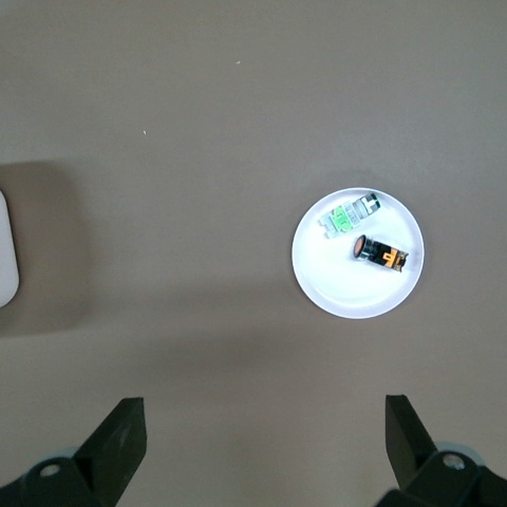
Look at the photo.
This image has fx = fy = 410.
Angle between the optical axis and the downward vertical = 9°
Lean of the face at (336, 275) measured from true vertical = 89°
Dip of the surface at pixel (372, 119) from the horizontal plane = 0°
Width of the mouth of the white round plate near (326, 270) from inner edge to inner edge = 0.17 m
